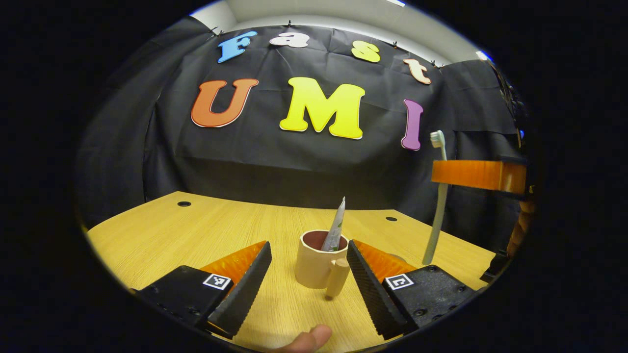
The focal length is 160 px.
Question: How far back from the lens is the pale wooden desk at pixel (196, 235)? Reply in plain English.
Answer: Depth: 25.7 centimeters.

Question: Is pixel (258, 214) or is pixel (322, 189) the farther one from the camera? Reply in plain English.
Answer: Probably pixel (322, 189).

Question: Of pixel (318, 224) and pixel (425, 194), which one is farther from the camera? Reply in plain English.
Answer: Pixel (425, 194) is farther.

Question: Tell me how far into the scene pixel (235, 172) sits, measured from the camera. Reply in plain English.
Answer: Pixel (235, 172) sits about 54.9 centimeters away.

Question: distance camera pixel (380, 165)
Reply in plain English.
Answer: Somewhere near 64.7 centimeters.

